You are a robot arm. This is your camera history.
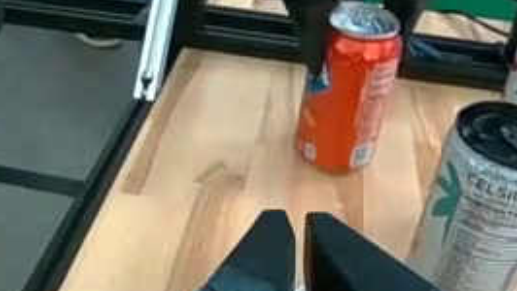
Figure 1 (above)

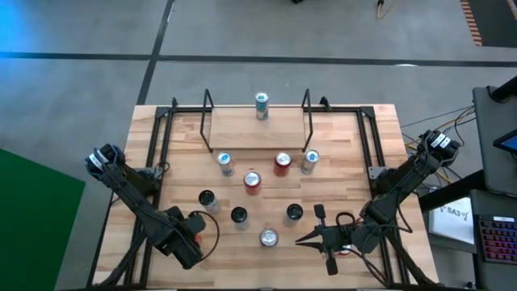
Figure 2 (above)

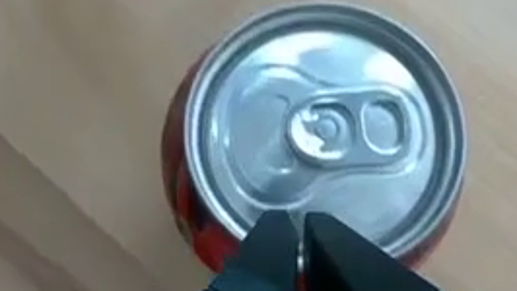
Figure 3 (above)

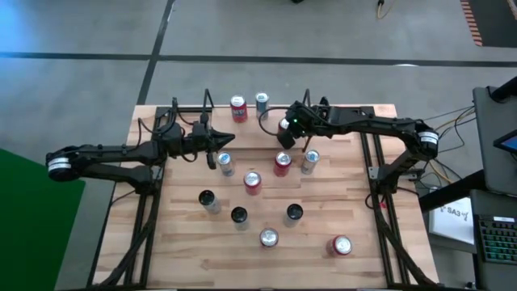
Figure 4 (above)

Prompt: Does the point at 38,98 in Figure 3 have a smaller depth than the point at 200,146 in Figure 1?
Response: yes

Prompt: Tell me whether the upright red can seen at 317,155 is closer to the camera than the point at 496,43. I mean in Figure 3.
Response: yes

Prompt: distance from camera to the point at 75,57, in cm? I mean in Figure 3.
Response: 25.3 centimeters

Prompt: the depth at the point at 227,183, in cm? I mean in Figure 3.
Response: 11.9 centimeters

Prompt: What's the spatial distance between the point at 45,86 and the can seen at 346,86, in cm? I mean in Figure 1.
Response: 190.2 centimeters

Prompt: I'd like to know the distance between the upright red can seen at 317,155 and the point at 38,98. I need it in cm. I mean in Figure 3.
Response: 16.3 centimeters

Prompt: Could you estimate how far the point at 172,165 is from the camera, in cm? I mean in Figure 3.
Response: 12.4 centimeters

